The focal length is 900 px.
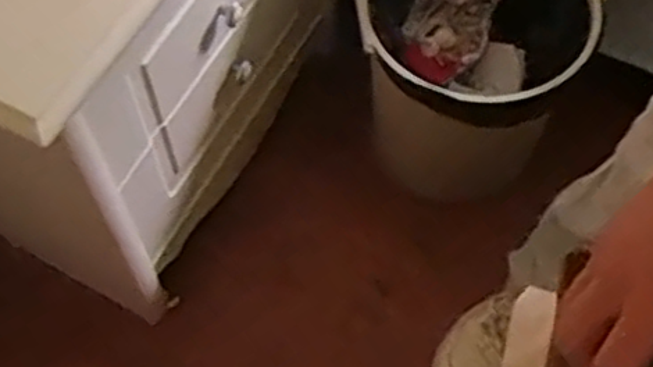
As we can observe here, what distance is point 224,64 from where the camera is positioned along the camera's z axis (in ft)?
3.155

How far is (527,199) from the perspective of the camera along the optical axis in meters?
1.118

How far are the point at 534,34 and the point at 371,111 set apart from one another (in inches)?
9.18

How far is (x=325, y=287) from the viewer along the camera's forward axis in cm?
112.0

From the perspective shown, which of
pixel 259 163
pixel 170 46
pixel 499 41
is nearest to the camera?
pixel 170 46

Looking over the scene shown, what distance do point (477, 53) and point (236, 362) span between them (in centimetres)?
46.1

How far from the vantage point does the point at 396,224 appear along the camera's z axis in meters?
1.138

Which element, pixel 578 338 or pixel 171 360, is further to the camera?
pixel 171 360

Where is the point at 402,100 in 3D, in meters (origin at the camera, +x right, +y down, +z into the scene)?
(0.097, -0.107, 1.158)

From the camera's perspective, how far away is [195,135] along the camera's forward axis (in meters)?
0.986

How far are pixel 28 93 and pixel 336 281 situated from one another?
22.07 inches

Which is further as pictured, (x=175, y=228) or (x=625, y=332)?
(x=175, y=228)

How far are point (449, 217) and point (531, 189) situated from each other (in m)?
0.106

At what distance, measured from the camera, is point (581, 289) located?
1.464ft

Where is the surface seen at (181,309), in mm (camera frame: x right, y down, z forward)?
(-178, 154, 1106)

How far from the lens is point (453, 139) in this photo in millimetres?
1152

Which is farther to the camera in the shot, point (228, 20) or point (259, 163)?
point (259, 163)

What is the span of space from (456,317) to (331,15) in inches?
15.78

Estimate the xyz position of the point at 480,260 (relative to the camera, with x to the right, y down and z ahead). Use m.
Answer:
(0.185, 0.092, 1.102)

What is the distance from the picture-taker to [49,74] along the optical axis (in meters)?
0.661

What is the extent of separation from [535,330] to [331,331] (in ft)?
1.689

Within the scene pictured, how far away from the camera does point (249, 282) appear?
3.672ft

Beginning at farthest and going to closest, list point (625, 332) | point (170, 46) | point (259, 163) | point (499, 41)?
point (259, 163) > point (499, 41) > point (170, 46) > point (625, 332)
